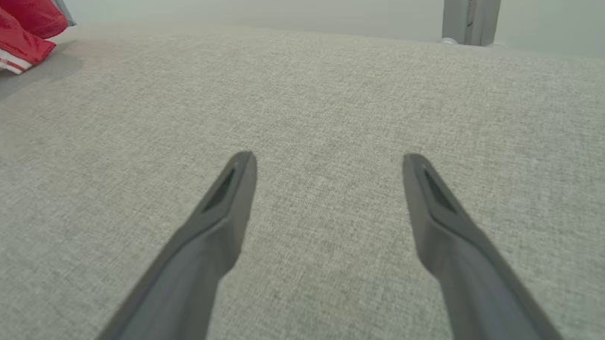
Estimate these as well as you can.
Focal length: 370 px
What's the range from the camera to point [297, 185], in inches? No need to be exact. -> 7 in or so.
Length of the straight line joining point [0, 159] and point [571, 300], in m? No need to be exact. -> About 0.30 m apart.
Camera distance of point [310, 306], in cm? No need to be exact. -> 13 cm or so.
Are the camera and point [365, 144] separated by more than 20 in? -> No
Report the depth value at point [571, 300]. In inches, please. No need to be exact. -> Roughly 5 in.
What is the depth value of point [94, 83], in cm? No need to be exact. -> I'd estimate 30 cm.
